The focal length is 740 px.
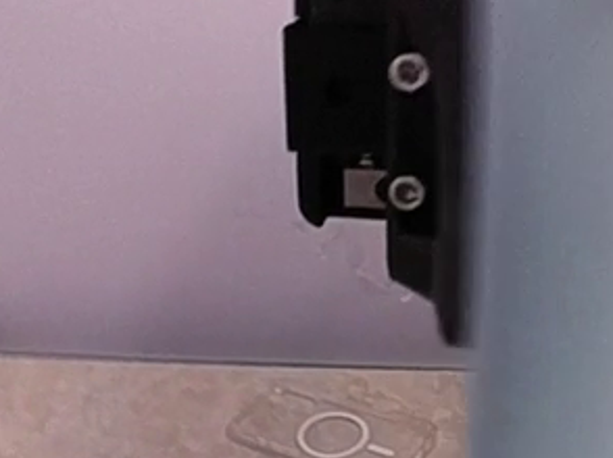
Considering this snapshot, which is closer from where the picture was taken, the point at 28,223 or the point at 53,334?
the point at 28,223

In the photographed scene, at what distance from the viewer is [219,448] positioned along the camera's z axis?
550mm

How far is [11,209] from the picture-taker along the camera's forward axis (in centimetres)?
74.9

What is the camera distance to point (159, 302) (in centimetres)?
74.9

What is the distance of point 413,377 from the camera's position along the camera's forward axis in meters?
0.608

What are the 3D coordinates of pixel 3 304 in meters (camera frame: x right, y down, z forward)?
(-0.353, 0.078, 0.806)

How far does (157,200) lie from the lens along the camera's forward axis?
0.702 metres

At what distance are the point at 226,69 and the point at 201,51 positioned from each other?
28 mm

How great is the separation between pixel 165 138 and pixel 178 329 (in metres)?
0.204

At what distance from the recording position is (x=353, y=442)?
21.15 inches

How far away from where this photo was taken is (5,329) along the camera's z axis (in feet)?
2.694

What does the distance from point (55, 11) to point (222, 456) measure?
428 mm

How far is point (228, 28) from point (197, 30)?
29 millimetres

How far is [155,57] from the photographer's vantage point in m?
0.646

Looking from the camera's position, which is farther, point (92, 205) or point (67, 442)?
point (92, 205)

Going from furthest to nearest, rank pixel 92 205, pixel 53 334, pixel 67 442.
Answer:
1. pixel 53 334
2. pixel 92 205
3. pixel 67 442

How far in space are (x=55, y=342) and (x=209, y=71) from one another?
14.59 inches

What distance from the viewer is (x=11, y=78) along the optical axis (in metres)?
0.688

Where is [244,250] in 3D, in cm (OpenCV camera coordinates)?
(-5.8, 2.0, 70.0)

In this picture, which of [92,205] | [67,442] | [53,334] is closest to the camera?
[67,442]

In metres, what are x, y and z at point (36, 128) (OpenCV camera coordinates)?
(-0.270, -0.105, 0.702)

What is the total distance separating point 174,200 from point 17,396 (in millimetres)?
238
